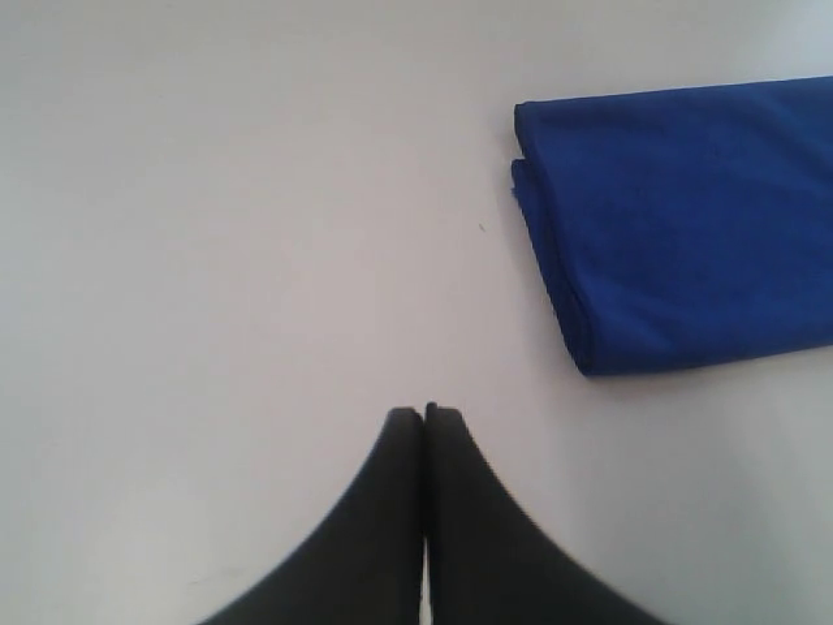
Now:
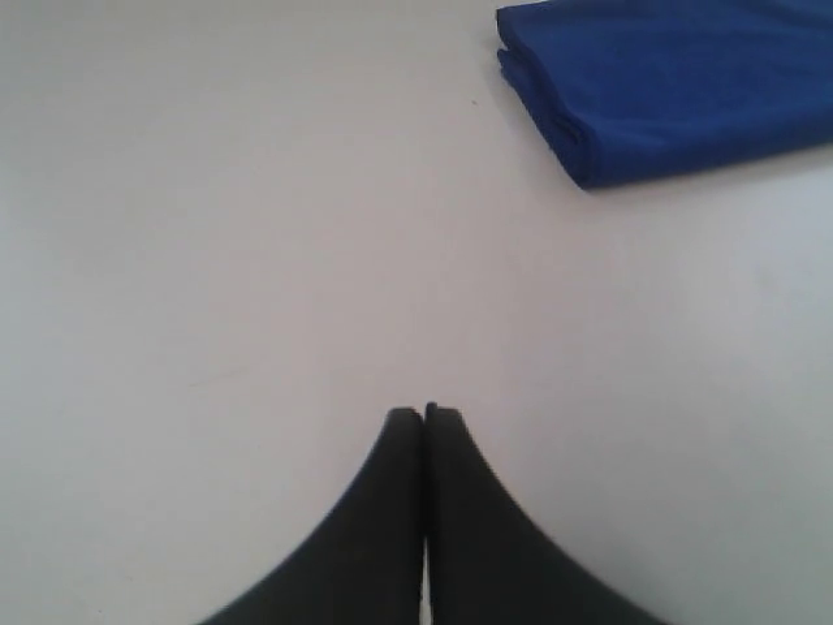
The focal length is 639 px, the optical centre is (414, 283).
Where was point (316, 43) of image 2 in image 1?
[317, 102]
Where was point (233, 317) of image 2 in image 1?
[232, 505]
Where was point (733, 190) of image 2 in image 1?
[722, 394]
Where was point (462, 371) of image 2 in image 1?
hidden
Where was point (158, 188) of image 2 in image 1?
[149, 309]
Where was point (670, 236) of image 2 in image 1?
[657, 448]
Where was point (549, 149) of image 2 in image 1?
[553, 308]
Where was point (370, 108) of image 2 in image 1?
[373, 217]
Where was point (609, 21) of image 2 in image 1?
[630, 137]
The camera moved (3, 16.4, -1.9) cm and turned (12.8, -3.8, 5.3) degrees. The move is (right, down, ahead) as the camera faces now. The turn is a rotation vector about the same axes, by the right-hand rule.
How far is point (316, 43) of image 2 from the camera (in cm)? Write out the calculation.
Match in image 1: (317, 102)
Lens distortion: small
Without the rotation = (317, 102) rotated by (-12.8, 3.8, -5.3) degrees = (354, 257)
Parallax in y = 257 − 43 = 214 px
Pixels from centre = 257 − 283 = -26 px
Depth = (focal length × move down − pixels from centre × move ahead) ÷ parallax = (639 × 16.4 − (-26) × (-1.9)) ÷ 214 = (10479.6 − 49.4) ÷ 214 = 10430.2 ÷ 214 = 48.7 cm
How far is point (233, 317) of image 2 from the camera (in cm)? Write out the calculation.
Match in image 1: (232, 505)
Lens distortion: small
Without the rotation = (232, 505) rotated by (-12.8, 3.8, -5.3) degrees = (289, 692)
Parallax in y = 692 − 317 = 375 px
Pixels from centre = 692 − 283 = 409 px
Depth = (focal length × move down − pixels from centre × move ahead) ÷ parallax = (639 × 16.4 − 409 × (-1.9)) ÷ 375 = (10479.6 − (-777.1)) ÷ 375 = 11256.7 ÷ 375 = 30.0 cm
